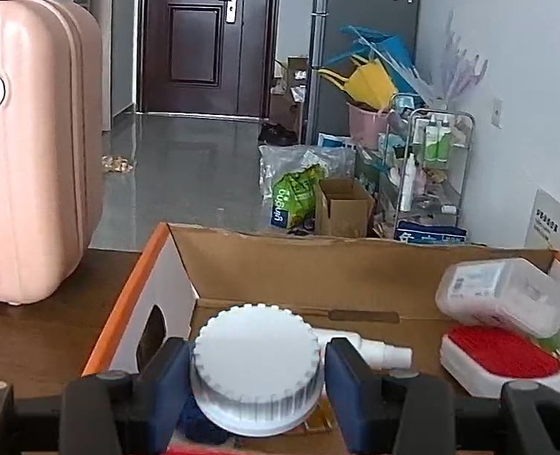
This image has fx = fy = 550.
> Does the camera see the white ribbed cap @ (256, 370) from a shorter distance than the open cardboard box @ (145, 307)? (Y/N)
Y.
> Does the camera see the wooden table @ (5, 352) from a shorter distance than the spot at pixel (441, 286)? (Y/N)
Y.
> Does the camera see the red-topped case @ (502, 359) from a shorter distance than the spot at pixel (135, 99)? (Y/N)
Y.
